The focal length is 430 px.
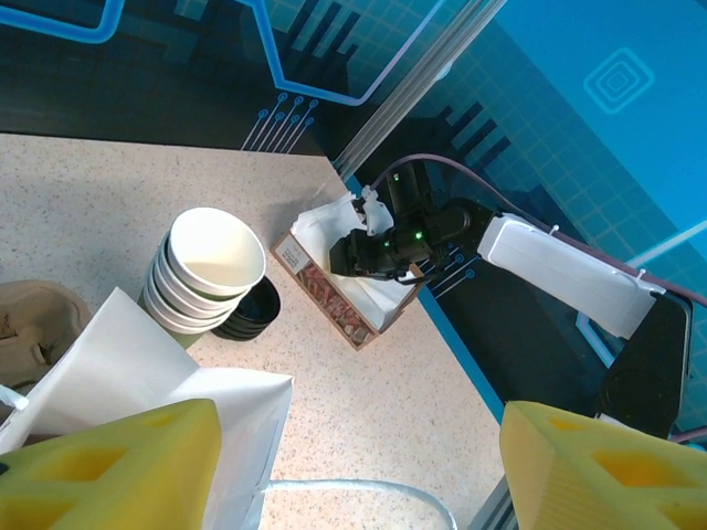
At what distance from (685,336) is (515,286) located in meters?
0.419

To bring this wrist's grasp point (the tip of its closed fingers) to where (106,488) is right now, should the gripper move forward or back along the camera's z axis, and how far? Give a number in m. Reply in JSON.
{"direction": "back", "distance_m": 0.034}

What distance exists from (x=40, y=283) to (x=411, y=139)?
71.2 cm

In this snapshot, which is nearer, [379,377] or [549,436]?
[549,436]

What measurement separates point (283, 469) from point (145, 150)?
1.589ft

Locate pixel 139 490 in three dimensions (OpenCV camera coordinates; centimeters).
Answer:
(-3.2, 3.3, 6.3)

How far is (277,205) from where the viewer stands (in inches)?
29.42

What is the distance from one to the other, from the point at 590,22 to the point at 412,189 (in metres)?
0.411

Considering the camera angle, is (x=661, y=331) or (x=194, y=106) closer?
(x=661, y=331)

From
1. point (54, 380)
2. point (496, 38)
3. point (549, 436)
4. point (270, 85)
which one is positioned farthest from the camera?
point (496, 38)

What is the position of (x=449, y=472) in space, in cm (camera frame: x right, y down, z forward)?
(14.2, 30.9, 63.6)

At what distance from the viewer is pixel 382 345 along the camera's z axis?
0.707 meters

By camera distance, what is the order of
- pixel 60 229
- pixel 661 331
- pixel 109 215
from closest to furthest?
pixel 661 331
pixel 60 229
pixel 109 215

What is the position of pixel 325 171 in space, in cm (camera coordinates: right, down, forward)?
(-5.9, -19.6, 91.2)

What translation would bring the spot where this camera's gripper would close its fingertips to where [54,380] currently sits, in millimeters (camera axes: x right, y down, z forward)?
(-130, 16, 90)

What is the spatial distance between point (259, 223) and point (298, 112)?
0.229m

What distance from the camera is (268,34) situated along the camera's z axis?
1.960ft

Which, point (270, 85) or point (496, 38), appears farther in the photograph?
point (496, 38)

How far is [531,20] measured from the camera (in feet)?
2.344

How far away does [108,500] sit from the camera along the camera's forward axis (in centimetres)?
5.6

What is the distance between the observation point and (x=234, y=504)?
0.676 ft

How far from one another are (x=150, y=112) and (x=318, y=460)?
51.9cm

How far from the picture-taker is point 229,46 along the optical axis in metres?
0.580

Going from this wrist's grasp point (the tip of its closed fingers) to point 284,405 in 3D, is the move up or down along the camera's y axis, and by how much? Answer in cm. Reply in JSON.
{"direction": "down", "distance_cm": 4.3}

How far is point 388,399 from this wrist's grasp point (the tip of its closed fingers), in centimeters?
58.1

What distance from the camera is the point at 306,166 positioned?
0.877m

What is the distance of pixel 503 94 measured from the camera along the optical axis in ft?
2.497
